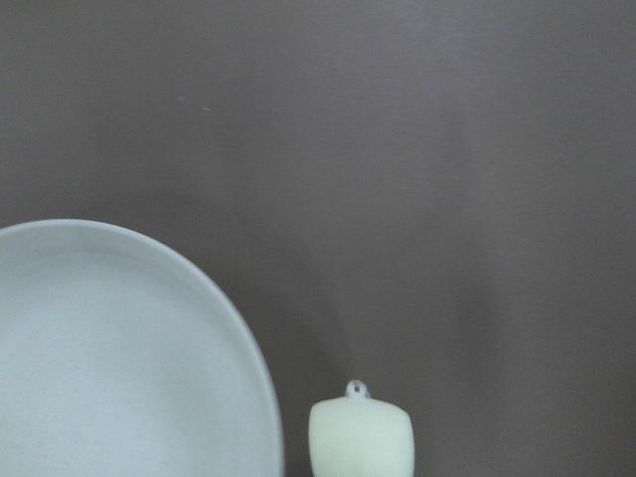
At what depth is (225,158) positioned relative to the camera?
0.765 feet

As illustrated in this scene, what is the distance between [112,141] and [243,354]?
0.13 m

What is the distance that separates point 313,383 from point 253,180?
0.336 feet

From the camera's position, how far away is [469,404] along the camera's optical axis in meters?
0.21

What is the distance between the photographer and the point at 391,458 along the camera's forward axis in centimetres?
14.6

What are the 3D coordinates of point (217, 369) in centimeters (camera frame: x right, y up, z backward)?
(-4.6, -6.0, -20.8)

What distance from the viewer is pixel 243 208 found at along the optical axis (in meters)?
0.23

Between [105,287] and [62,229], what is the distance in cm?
3.4

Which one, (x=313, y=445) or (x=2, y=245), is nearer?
(x=313, y=445)

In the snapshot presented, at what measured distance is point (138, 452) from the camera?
212mm

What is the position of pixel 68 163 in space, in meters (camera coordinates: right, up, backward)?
(-0.131, 0.039, -0.240)

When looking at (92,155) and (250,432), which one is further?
(92,155)

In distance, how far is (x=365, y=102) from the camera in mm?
231

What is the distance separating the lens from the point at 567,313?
21.0 centimetres

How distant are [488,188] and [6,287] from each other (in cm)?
23.5

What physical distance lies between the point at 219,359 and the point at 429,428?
0.329 ft

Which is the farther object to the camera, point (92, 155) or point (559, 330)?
point (92, 155)

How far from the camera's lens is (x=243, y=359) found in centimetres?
20.1

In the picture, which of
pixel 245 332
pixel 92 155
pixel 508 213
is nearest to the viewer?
pixel 245 332

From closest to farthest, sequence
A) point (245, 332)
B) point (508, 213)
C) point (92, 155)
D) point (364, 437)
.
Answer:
point (364, 437)
point (245, 332)
point (508, 213)
point (92, 155)

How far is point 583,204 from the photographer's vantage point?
216 millimetres

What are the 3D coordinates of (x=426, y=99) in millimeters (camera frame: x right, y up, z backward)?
(54, 68, -229)

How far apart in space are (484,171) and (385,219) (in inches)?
2.09
